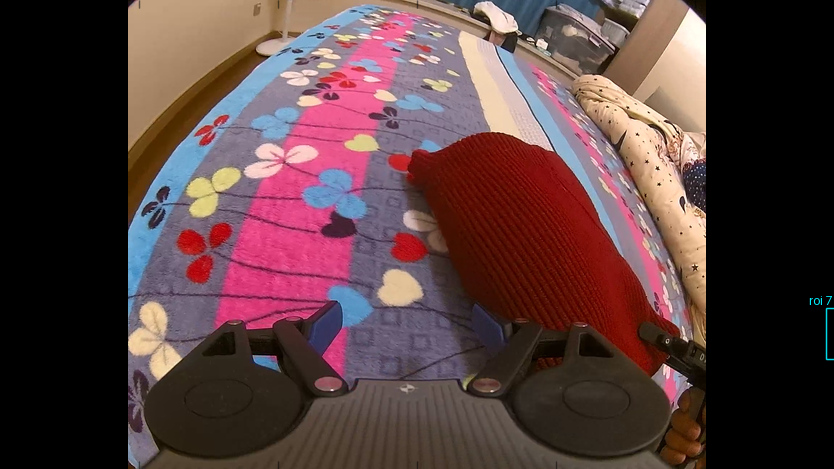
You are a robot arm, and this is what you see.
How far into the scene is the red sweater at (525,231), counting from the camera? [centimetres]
~20.2 cm.
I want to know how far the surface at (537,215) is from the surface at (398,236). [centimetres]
~13.5 cm.
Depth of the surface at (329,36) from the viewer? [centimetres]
~54.0 cm.
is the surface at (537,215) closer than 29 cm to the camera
Yes.
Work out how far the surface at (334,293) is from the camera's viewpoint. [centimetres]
~21.4 cm.
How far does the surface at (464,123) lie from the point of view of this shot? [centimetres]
~45.2 cm.
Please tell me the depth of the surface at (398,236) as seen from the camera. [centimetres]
~26.8 cm.
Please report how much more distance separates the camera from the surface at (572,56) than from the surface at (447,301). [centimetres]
~125.8 cm.
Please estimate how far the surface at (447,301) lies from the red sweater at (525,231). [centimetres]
~9.8 cm.
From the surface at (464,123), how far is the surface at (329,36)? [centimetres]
~46.2 cm.
